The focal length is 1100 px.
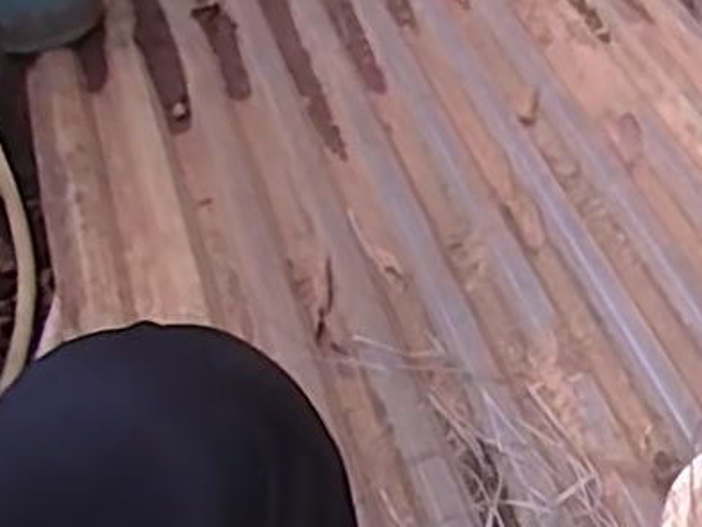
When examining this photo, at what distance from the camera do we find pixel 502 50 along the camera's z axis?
4.571 feet

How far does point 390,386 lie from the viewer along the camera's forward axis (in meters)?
1.018

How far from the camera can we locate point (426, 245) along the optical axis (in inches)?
45.58

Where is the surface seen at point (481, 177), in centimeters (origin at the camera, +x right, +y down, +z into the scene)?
(14.6, -9.5, 122.9)

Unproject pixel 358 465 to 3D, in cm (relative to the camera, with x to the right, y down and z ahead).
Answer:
(0.7, 18.0, 96.8)

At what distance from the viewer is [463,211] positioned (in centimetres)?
119.5

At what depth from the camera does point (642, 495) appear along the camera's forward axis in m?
0.911

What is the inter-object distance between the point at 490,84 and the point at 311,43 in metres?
0.228

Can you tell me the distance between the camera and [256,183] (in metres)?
1.221

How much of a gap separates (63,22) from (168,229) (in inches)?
12.69

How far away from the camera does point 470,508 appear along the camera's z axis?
90.3 cm

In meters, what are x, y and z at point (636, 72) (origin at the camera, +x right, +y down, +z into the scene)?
(0.359, -0.238, 1.380)

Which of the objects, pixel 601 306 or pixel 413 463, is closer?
pixel 413 463

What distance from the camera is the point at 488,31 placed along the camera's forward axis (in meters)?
1.427

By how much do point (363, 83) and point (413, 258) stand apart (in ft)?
0.941

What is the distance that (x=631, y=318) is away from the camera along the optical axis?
1073 mm

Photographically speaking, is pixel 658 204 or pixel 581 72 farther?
pixel 581 72

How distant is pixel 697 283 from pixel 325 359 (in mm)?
389

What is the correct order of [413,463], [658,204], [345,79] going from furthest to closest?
[345,79]
[658,204]
[413,463]

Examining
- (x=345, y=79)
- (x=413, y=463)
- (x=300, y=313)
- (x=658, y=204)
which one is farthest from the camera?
(x=345, y=79)

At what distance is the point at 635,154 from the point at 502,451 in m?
0.468

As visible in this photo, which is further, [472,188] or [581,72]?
[581,72]

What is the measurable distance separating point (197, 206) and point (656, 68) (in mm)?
607
